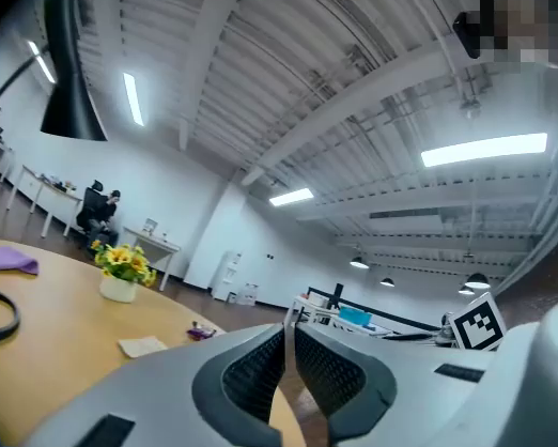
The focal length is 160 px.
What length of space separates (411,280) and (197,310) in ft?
20.145

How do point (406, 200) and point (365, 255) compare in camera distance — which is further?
point (365, 255)

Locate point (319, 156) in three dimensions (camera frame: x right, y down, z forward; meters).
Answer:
(0.628, -1.083, 2.484)

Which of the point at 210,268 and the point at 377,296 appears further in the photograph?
the point at 377,296

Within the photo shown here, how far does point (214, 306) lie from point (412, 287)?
231.00 inches

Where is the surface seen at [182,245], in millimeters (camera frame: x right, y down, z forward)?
(-2095, 438, 3232)

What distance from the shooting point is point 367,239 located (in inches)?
173.33

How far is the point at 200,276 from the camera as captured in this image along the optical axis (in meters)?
3.220

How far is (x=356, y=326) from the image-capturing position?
1.421m

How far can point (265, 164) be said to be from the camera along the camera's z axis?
8.843ft

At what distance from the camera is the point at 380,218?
2.803 meters

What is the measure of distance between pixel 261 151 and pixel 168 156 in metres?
2.086

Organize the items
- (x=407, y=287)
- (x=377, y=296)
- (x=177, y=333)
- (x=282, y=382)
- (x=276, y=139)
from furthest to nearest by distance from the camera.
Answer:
(x=377, y=296) > (x=407, y=287) > (x=276, y=139) > (x=282, y=382) > (x=177, y=333)

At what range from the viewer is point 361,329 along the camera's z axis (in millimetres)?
1345

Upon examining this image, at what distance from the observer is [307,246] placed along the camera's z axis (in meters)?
4.953

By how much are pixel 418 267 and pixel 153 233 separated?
7318mm

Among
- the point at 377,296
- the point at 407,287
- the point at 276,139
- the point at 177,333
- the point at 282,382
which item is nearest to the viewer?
the point at 177,333

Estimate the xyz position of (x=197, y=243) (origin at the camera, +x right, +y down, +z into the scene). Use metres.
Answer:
(-1.819, 0.413, 3.406)

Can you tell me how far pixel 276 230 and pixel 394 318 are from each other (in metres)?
3.380

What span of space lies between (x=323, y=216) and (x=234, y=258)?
2.252 meters

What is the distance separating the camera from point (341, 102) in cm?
126.0

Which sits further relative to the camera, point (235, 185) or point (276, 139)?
point (235, 185)

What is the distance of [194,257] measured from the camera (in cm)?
317.4
